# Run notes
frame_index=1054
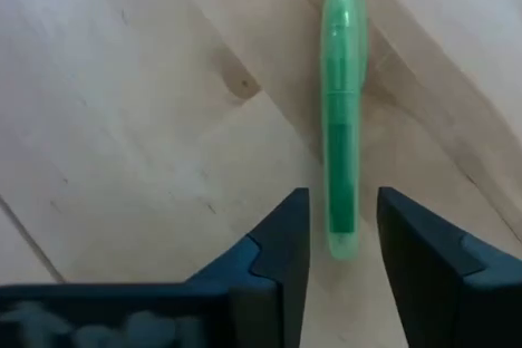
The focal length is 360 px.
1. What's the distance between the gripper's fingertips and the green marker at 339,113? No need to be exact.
29mm
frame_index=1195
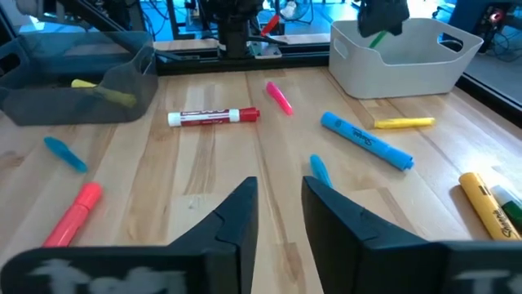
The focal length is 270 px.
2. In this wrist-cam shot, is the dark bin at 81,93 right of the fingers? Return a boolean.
false
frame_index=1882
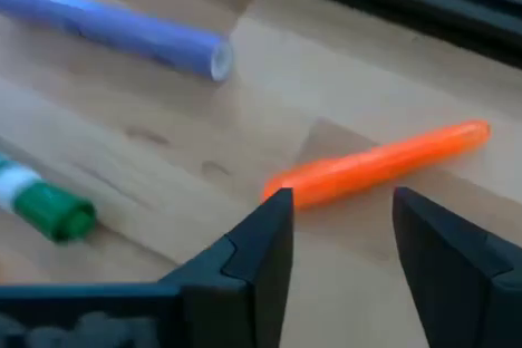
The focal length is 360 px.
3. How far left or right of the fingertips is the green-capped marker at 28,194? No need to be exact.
left: 121mm
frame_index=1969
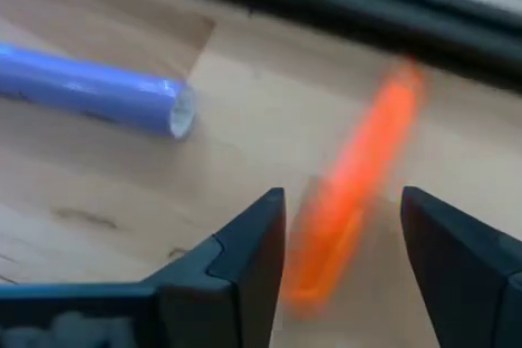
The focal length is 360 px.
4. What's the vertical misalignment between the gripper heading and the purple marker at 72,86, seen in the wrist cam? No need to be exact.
up: 33mm
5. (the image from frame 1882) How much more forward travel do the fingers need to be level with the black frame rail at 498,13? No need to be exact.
63mm
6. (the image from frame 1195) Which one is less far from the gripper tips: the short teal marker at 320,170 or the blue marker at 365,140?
the short teal marker
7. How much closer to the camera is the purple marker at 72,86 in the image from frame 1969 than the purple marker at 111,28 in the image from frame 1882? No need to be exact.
41mm
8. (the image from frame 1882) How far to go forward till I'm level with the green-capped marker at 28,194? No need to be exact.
27mm
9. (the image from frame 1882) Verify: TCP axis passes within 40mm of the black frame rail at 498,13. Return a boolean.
false
